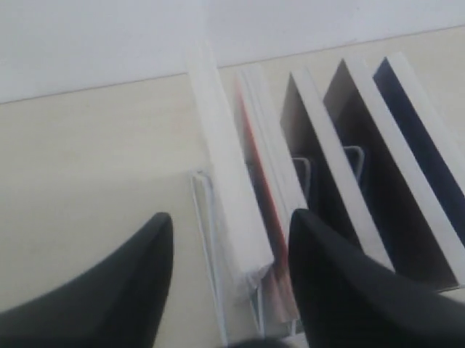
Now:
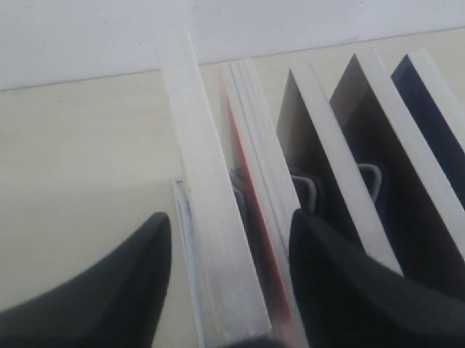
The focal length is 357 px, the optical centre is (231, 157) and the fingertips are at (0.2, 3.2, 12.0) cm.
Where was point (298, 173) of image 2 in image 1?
[297, 155]
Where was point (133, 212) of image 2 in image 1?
[156, 199]
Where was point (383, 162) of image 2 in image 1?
[366, 144]
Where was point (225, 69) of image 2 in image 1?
[239, 74]
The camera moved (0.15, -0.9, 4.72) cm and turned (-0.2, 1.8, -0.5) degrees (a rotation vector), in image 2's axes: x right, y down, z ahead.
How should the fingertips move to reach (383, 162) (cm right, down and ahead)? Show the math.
Same point in image 1: (366, 144)
Lens distortion: small
Without the rotation = (366, 144) rotated by (0.2, -1.8, 0.5) degrees = (353, 144)
Parallax in x = 353 - 383 = -30 px
Pixels from centre = 353 - 231 = 122 px
Depth = (focal length * move right - pixels from centre * move ahead) / parallax = (357 * 0.15 - 122 * 4.72) / (-30) = (53.55 - 575.84) / (-30) = -522.29 / (-30) = 17.4 cm
Right of the camera = (x - centre x) * depth / focal length = (383 - 231) * 17.4 / 357 = 7.4 cm
Down from the camera = (y - centre y) * depth / focal length = (162 - 157) * 17.4 / 357 = 0.2 cm
Offset = (right, down, depth) - fingertips = (7.4, 0.2, 17.4) - (0.2, 3.2, 12.0) = (7.2, -3.0, 5.4) cm
Would closing now pinch that exact spot? no
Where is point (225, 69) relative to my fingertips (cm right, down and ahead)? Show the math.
Same point in image 1: (239, 74)
Lens distortion: small
Without the rotation = (239, 74) rotated by (0.2, -1.8, 0.5) degrees = (229, 73)
Parallax in x = 229 - 225 = 4 px, too small to triangulate
Depth by eye ≈ 17.7 cm
Right of the camera = (x - centre x) * depth / focal length = (225 - 231) * 17.7 / 357 = -0.3 cm
Down from the camera = (y - centre y) * depth / focal length = (69 - 157) * 17.7 / 357 = -4.4 cm
Offset = (right, down, depth) - fingertips = (-0.3, -4.4, 17.7) - (0.2, 3.2, 12.0) = (-0.5, -7.6, 5.7) cm
Would closing now pinch that exact spot? no
